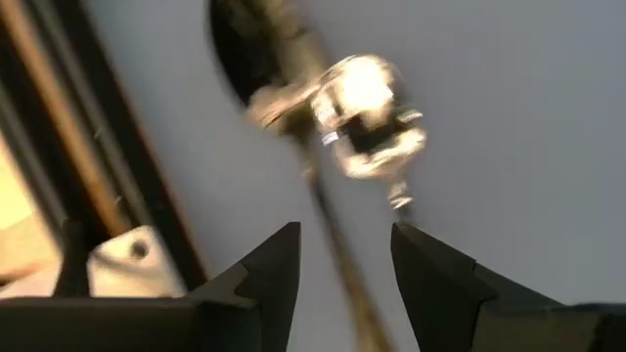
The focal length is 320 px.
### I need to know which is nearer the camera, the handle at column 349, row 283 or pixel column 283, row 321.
That would be pixel column 283, row 321.

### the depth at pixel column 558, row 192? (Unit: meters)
0.115 m from the camera.

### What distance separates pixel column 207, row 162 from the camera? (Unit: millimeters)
About 151 mm.

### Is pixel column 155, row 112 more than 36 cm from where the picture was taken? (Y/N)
N.

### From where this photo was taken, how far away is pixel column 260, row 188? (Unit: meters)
About 0.146 m from the camera.

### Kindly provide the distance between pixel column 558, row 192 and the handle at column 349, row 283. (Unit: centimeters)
It's about 8.9 cm.

